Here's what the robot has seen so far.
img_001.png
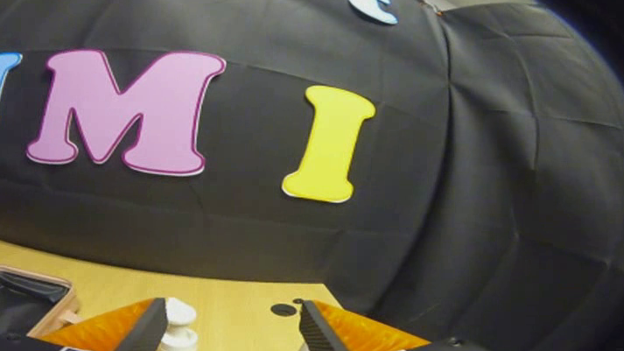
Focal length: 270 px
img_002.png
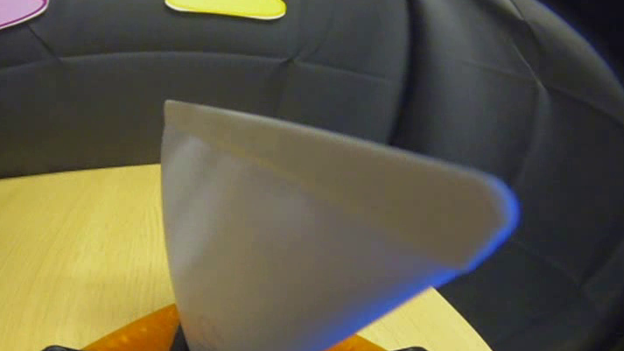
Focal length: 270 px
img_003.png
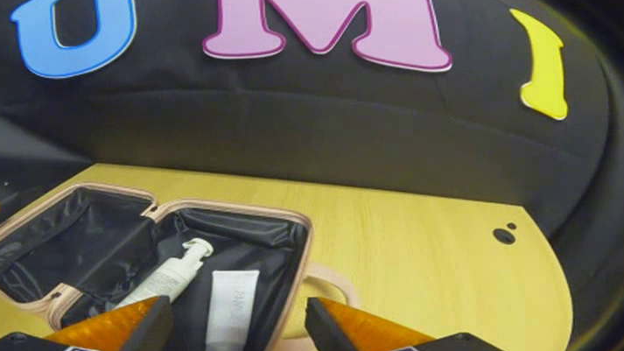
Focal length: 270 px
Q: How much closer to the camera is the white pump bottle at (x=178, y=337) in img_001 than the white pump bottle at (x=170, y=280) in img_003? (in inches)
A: 1.9
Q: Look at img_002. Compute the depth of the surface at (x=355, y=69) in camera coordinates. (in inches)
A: 18.1
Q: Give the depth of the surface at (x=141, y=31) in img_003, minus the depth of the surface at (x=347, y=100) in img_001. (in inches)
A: -9.2
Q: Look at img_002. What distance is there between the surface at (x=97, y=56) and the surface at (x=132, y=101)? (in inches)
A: 4.2
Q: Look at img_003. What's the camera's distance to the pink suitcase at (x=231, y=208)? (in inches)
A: 14.0
